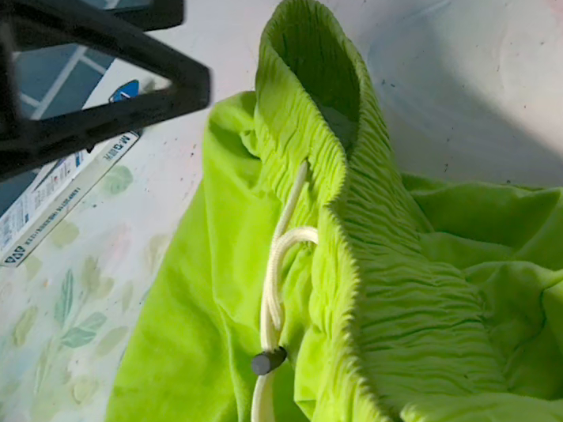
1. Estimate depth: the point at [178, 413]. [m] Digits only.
0.300
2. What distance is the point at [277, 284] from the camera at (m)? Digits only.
0.233
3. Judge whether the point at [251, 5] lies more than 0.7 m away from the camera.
no
